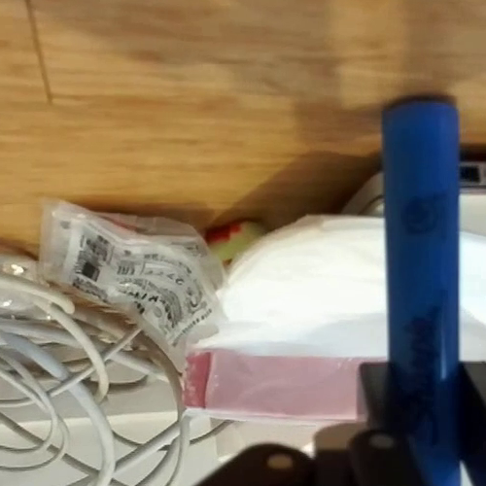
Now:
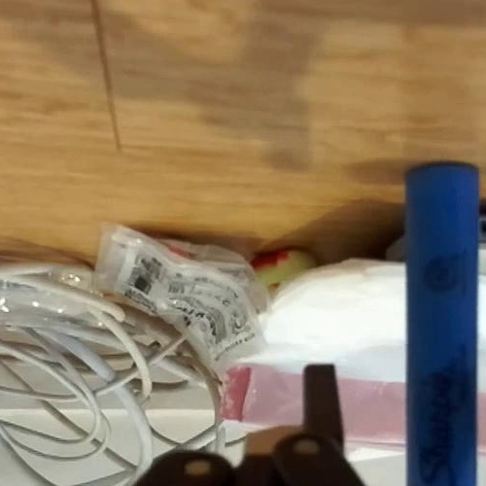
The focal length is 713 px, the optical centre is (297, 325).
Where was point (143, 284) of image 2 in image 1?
[91, 269]
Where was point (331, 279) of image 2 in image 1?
[288, 240]
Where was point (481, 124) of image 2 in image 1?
[431, 47]
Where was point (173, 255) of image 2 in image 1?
[119, 230]
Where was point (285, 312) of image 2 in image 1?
[242, 285]
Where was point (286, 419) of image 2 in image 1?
[251, 404]
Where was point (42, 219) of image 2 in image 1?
out of view
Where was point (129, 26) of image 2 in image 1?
out of view
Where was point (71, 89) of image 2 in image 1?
out of view
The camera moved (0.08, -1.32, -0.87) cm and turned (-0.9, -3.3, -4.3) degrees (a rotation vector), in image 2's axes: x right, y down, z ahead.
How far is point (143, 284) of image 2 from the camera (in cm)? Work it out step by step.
Match in image 1: (91, 269)
Lens distortion: small
With the camera's turn undone = (91, 269) rotated by (0.9, 3.3, 4.3) degrees = (140, 245)
Shift in y = 245 - 284 = -39 px
Pixels from centre = 245 - 325 = -80 px
Depth = (focal length × move down - pixels from centre × move ahead) / shift = (713 × (-1.32) - (-80) × (-0.87)) / (-39) = (-941.16 - 69.6) / (-39) = -1010.76 / (-39) = 25.9 cm
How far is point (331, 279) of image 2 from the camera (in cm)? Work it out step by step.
Match in image 1: (288, 240)
Lens distortion: small
With the camera's turn undone = (288, 240) rotated by (0.9, 3.3, 4.3) degrees = (336, 230)
Shift in y = 230 - 279 = -49 px
Pixels from centre = 230 - 325 = -95 px
Depth = (focal length × move down - pixels from centre × move ahead) / shift = (713 × (-1.32) - (-95) × (-0.87)) / (-49) = (-941.16 - 82.65) / (-49) = -1023.81 / (-49) = 20.9 cm
